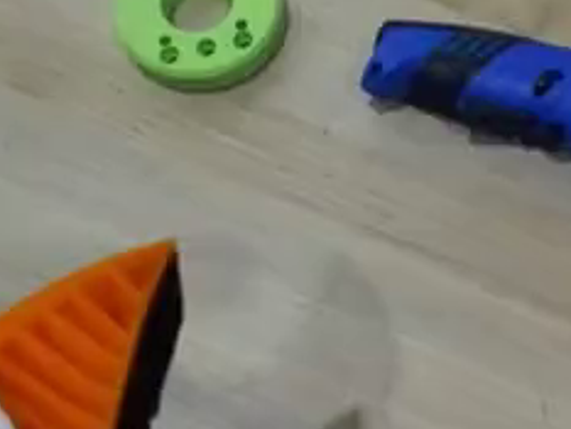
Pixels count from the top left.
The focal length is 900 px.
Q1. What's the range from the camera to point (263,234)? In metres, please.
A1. I'd estimate 0.45 meters.

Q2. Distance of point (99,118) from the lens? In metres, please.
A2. Approximately 0.48 meters.

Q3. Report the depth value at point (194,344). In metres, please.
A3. 0.44 meters or so.

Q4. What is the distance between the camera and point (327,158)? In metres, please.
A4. Depth: 0.46 meters.

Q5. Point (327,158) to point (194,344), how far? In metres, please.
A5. Somewhere around 0.12 meters.

